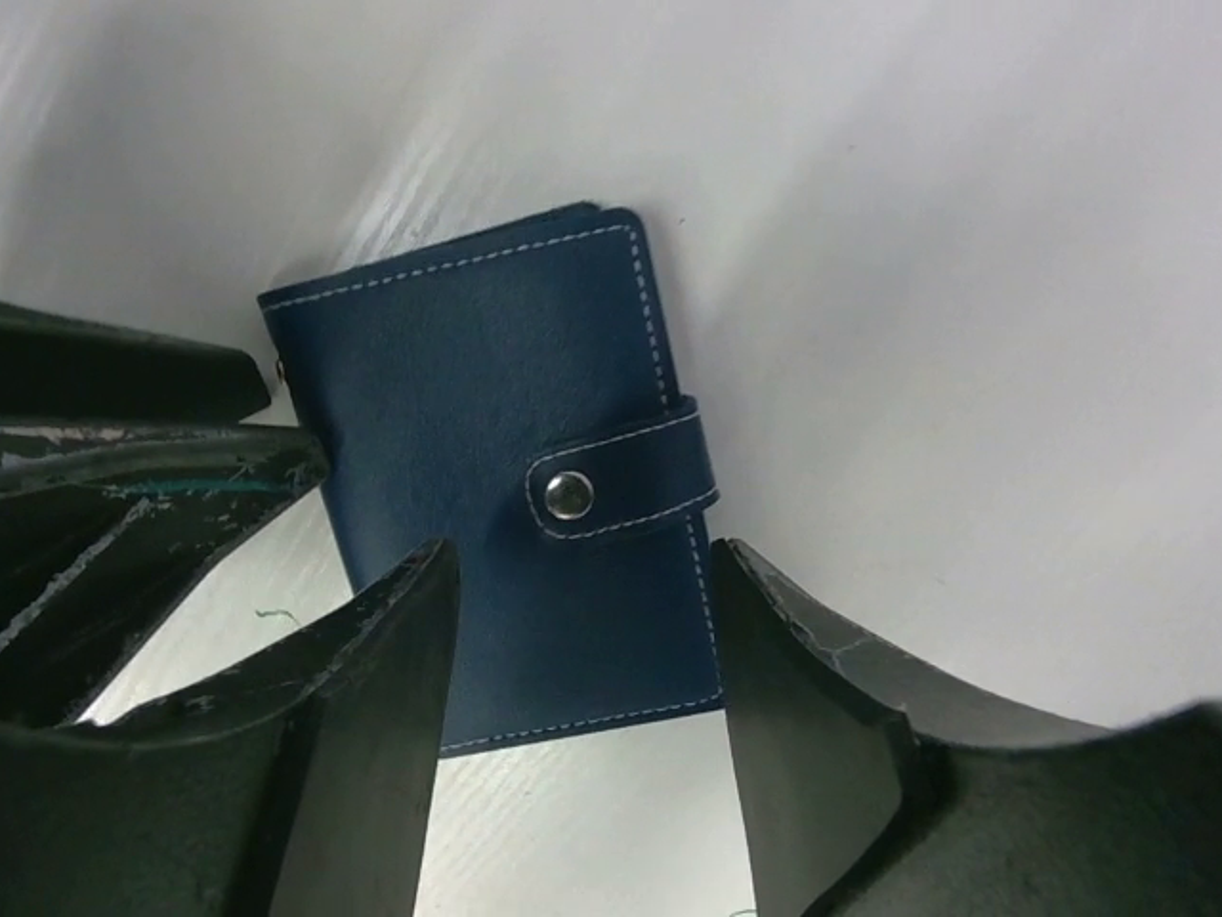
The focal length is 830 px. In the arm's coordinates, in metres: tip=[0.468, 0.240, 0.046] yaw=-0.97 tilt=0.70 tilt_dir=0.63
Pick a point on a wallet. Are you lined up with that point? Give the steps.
Wallet: pixel (501, 415)
Spot straight below the gripper: (584, 522)
Gap right in the picture: about -0.017 m
Gap up in the picture: about 0.021 m
Picture right, in the arm's axes = (cos(yaw), sin(yaw)) = (cos(-0.97), sin(-0.97)) = (0.565, -0.825)
Picture up, in the arm's axes = (-sin(yaw), cos(yaw)) = (0.825, 0.565)
Move = gap right * picture right + gap up * picture up = -0.017 * (0.565, -0.825) + 0.021 * (0.825, 0.565) = (0.008, 0.026) m
Target = tip + move = (0.468, 0.240) + (0.008, 0.026) = (0.476, 0.266) m
Distance to move = sqrt(0.008^2 + 0.026^2) = 0.027 m
Lined up (within 0.02 m)? 0.027 >= 0.02, so no
